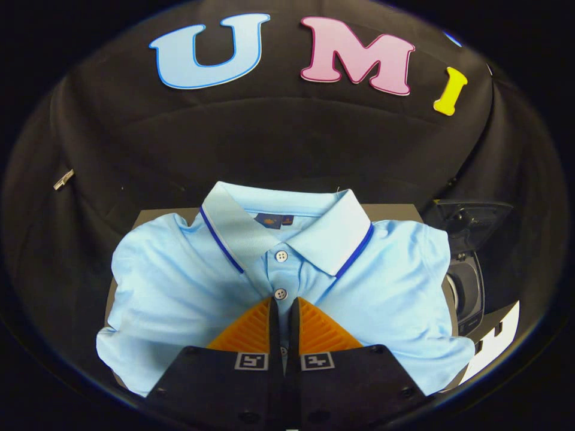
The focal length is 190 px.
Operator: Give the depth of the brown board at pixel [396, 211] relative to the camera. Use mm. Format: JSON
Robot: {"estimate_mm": 226}
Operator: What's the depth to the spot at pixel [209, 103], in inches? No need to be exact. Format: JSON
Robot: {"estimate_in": 17}
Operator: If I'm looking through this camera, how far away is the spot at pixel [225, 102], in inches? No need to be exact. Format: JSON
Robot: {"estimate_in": 17}
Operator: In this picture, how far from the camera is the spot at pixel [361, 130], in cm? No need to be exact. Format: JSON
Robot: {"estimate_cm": 56}
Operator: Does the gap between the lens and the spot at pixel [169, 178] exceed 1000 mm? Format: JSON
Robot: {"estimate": false}
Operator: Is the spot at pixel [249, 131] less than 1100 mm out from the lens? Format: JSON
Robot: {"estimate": true}
